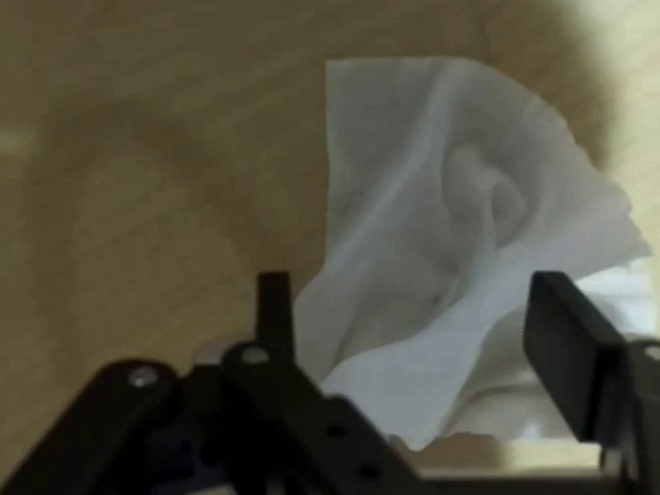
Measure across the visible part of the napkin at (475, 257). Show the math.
Actual size ≈ 10.4 cm
Edges: (472, 61), (478, 435)
Size in pixels = √((478 − 472)² + (435 − 61)²) = 374 px
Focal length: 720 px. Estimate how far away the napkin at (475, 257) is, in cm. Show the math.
Depth = focal length × actual size ÷ size in pixels = 720 × 10.4 ÷ 374 = 20.0 cm
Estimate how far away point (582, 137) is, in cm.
19.4
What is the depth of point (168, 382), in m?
0.12
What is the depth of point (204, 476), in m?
0.12
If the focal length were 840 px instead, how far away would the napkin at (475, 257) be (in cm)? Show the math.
Depth = focal length × actual size ÷ size in pixels = 840 × 10.4 ÷ 374 = 23.4 cm
